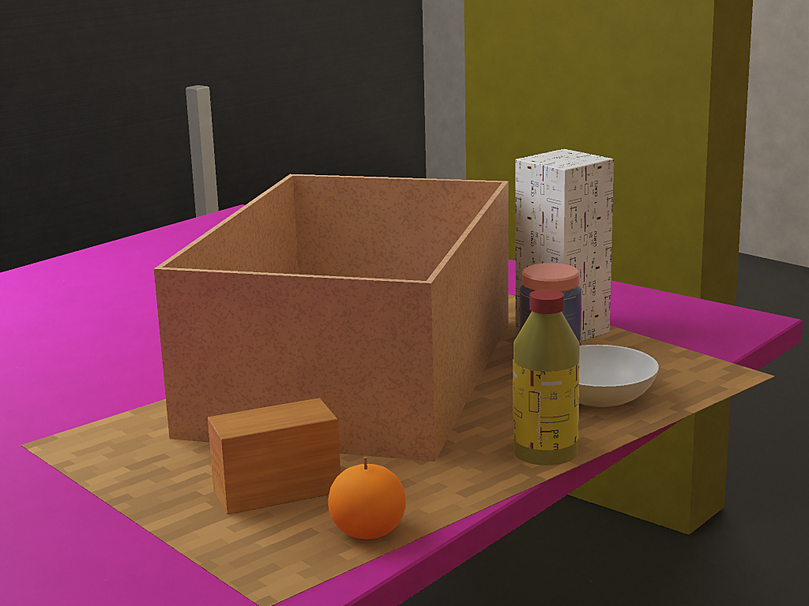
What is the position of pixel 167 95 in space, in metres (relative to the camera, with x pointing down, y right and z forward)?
(-0.729, -0.831, 4.617)

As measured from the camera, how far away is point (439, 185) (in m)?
1.50

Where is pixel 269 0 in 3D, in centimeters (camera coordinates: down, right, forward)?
(-111.1, -49.4, 483.4)

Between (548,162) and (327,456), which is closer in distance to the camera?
(327,456)

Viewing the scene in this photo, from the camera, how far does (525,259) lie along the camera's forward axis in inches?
57.98

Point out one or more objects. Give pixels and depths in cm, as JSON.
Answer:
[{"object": "bowl", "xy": [613, 372], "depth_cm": 135.5}, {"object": "bottle", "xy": [546, 383], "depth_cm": 115.5}]

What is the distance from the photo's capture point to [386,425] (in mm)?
1195

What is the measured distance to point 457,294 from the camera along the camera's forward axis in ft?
4.11

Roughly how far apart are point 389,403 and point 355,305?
0.314ft

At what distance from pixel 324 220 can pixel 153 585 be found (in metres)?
0.64

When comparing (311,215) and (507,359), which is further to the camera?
(311,215)

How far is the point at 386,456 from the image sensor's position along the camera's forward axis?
1205 mm

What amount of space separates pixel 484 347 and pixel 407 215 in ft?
0.69

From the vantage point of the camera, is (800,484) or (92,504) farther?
(800,484)

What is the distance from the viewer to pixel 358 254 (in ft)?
5.10

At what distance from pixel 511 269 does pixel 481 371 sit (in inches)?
14.74

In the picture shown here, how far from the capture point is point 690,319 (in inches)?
60.50

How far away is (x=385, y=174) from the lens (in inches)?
213.67
